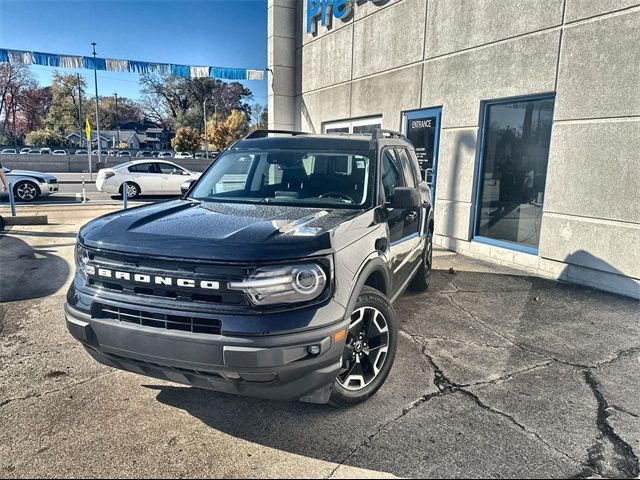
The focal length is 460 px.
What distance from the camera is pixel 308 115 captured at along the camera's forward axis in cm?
1345

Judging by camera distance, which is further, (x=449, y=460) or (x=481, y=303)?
(x=481, y=303)

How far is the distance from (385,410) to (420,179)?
3.06 metres

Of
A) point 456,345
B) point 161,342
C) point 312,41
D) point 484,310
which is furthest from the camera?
point 312,41

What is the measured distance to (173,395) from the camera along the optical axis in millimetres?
3422

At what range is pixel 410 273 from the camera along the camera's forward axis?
494 centimetres

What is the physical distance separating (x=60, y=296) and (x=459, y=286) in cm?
528

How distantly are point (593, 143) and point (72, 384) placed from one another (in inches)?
265

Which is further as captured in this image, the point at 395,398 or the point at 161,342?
the point at 395,398

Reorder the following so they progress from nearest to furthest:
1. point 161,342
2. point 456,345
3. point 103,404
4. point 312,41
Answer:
point 161,342 < point 103,404 < point 456,345 < point 312,41

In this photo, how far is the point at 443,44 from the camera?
854 cm

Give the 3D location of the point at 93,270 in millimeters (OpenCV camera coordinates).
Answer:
(-1411, 190, 2861)

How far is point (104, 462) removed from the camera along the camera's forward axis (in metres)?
2.64

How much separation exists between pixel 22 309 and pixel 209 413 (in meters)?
3.43

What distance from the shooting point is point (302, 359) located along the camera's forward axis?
2510 millimetres

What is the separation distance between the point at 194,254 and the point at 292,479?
136 centimetres

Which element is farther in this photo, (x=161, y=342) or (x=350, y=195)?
(x=350, y=195)

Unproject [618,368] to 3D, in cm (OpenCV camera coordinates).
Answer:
(263, 113, 404)

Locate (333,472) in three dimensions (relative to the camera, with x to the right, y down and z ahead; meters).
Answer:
(0.08, 1.31, 2.60)

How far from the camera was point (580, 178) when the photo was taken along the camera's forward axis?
21.2 ft

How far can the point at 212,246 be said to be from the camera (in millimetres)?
2576

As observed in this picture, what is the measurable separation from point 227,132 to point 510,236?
5198cm

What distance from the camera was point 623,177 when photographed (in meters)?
5.96
